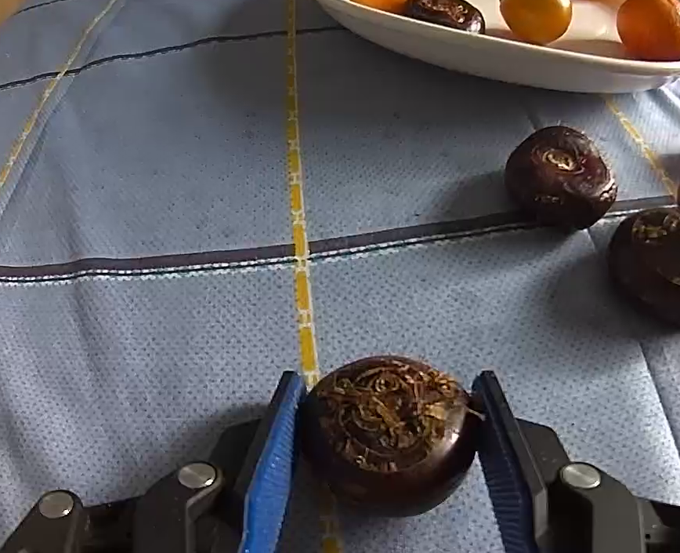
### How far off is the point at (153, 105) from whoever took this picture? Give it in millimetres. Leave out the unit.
223

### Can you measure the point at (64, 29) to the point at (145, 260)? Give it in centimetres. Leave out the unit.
28.3

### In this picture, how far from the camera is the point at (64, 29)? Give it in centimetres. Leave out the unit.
30.5

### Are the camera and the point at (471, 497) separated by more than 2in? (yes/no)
Yes

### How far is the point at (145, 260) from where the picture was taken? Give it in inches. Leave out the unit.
6.5

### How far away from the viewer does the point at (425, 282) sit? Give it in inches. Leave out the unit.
5.9

